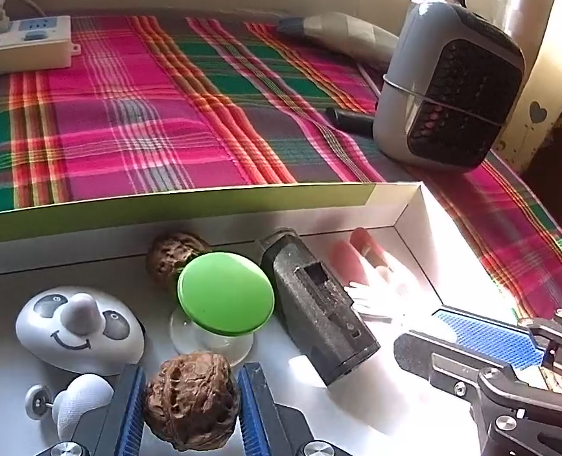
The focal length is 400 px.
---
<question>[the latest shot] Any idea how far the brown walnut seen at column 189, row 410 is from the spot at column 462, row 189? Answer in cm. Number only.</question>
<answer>30.4</answer>
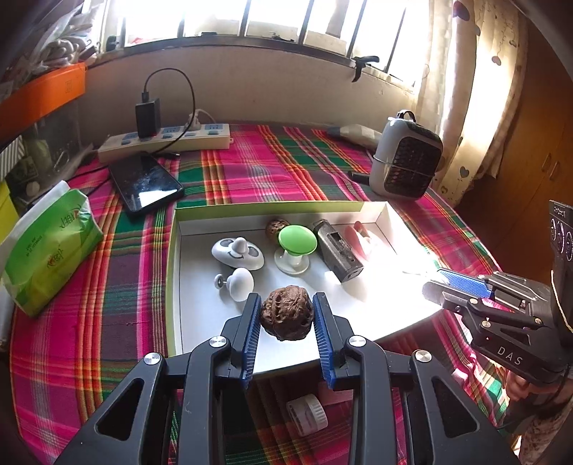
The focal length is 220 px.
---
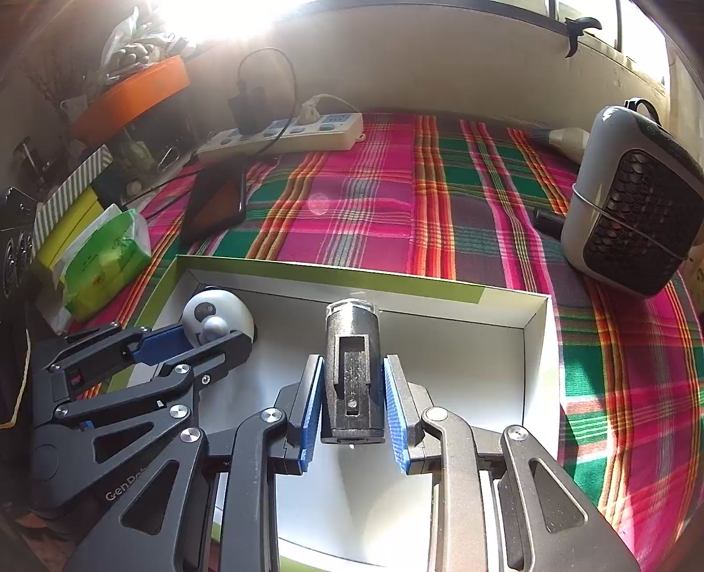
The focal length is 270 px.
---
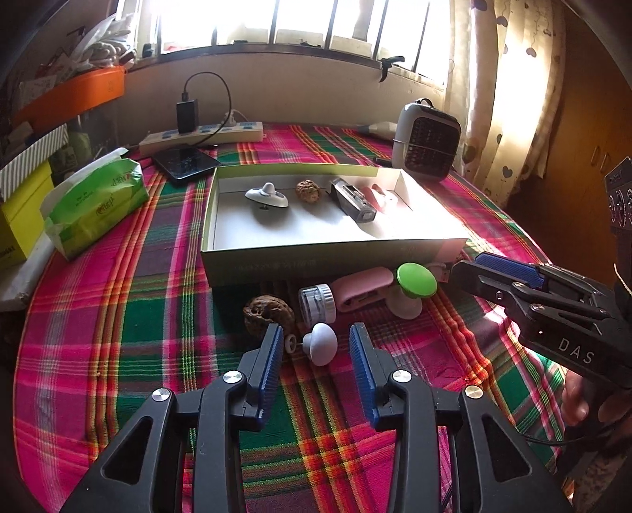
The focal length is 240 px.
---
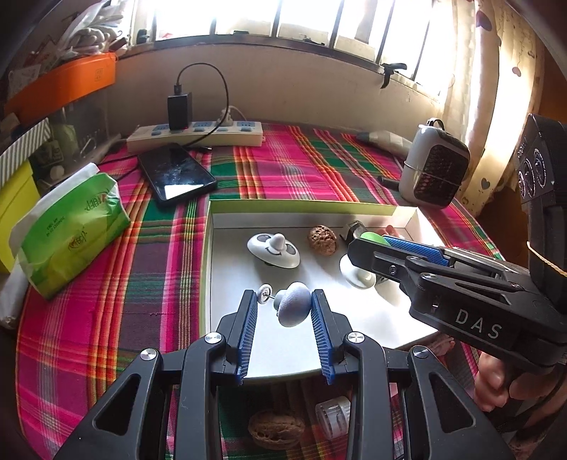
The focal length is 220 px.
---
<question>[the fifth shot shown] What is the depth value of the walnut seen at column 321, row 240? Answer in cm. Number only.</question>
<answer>19.0</answer>
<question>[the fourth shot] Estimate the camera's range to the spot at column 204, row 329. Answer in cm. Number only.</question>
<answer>15.1</answer>
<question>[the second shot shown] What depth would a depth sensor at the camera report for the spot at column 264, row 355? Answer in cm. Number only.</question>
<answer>14.6</answer>
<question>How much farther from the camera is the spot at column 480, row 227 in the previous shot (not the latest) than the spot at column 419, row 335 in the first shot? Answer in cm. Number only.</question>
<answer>15.8</answer>
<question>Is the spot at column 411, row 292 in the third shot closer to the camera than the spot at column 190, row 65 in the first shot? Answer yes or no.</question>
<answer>yes</answer>
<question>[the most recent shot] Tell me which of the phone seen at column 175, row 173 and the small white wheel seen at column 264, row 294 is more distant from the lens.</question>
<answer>phone</answer>
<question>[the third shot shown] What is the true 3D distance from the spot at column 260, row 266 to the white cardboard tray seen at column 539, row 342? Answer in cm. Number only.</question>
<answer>16.3</answer>
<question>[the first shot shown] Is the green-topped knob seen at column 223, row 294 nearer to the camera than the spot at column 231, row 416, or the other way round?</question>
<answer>spot at column 231, row 416</answer>
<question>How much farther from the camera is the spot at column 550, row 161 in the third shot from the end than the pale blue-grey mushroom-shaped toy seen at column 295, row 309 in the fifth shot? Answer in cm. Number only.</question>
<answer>13.8</answer>
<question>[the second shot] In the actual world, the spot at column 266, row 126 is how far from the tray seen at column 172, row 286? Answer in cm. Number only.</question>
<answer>44.7</answer>
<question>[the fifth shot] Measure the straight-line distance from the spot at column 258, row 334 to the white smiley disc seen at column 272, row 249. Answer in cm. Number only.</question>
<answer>6.7</answer>
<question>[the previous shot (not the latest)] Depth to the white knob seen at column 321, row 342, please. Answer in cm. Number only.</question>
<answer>13.3</answer>
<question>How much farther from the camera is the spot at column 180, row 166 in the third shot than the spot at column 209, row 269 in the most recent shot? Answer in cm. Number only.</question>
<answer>21.8</answer>
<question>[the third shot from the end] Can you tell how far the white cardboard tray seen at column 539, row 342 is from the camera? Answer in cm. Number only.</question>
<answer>11.4</answer>
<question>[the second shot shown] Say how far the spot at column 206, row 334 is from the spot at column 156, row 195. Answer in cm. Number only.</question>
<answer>17.6</answer>
